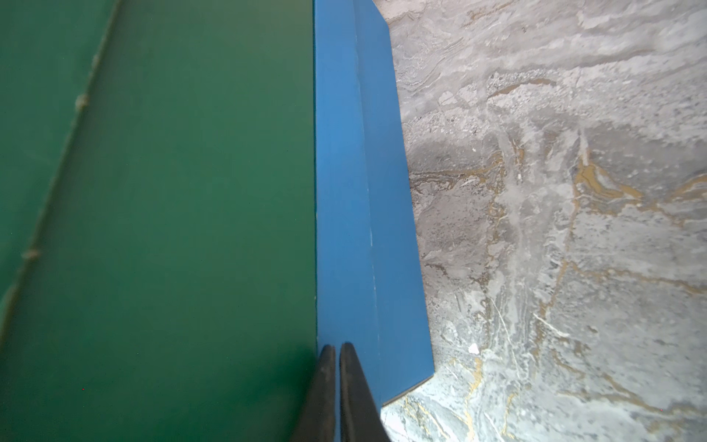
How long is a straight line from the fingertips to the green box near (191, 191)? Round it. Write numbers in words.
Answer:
Eight centimetres.
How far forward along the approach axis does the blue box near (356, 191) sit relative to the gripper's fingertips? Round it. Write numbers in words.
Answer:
Seven centimetres.
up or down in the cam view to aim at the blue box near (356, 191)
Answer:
Up.
